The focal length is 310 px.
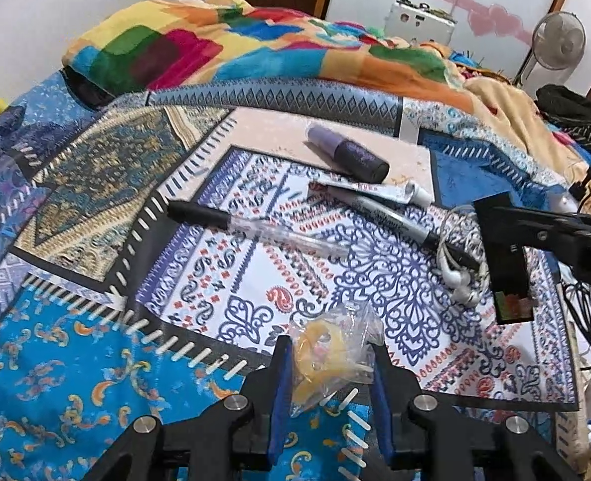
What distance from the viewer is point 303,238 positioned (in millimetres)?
192

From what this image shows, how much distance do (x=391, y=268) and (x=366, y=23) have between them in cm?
192.0

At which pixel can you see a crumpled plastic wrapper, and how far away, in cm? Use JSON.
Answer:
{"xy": [331, 355], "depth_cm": 11.0}

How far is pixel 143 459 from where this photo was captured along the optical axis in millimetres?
50

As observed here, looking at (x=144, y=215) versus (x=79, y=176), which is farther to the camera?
(x=79, y=176)

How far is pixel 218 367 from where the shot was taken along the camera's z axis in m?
0.138

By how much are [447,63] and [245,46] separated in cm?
69.5

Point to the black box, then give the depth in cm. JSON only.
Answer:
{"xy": [505, 265], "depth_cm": 14.3}

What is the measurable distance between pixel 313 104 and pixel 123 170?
255 mm

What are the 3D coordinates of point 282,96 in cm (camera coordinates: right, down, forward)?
(-2.1, -19.4, 38.0)

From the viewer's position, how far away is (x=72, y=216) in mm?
192

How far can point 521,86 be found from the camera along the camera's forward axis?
1361mm

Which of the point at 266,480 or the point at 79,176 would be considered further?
the point at 79,176

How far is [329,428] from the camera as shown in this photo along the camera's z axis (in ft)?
0.407

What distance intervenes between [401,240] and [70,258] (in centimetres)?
23.4

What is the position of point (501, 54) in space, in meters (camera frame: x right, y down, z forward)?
(1.307, -1.298, 1.420)

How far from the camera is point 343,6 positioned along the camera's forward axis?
1.452 m

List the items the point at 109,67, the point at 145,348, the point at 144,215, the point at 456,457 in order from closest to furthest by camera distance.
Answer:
the point at 456,457, the point at 145,348, the point at 144,215, the point at 109,67

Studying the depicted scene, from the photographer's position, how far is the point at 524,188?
0.348 m
